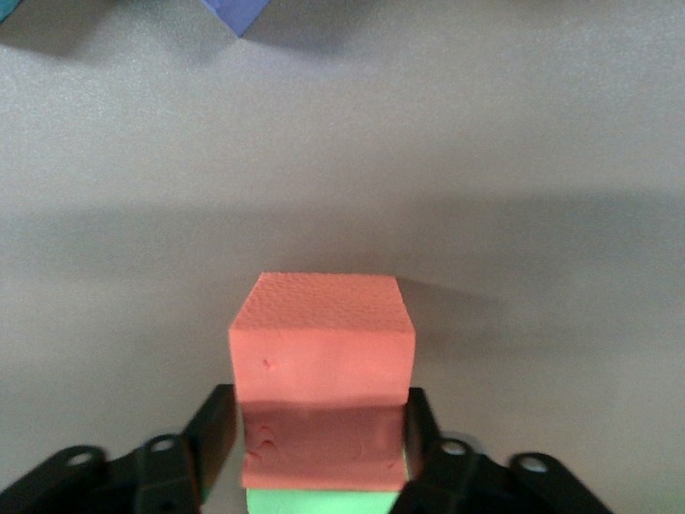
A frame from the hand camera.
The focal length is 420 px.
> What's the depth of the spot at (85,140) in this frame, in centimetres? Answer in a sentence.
Seen from the camera, the spot at (85,140) lies at a depth of 16.8 cm.
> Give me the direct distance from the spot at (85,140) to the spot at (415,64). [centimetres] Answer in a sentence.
The direct distance between the spot at (85,140) and the spot at (415,64) works out to 13.7 cm.
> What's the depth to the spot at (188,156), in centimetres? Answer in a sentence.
In this image, the depth of the spot at (188,156) is roughly 17.0 cm.
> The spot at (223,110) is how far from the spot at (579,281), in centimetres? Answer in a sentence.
The distance separating the spot at (579,281) and the spot at (223,110) is roughly 17.1 cm.
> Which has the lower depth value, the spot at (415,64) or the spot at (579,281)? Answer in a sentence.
Looking at the spot at (415,64) and the spot at (579,281), the camera sits closer to the spot at (415,64).
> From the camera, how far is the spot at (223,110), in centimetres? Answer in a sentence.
Looking through the camera, the spot at (223,110) is about 16.5 cm away.
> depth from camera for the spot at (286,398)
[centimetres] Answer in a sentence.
The z-distance from the camera to the spot at (286,398) is 13.3 cm.
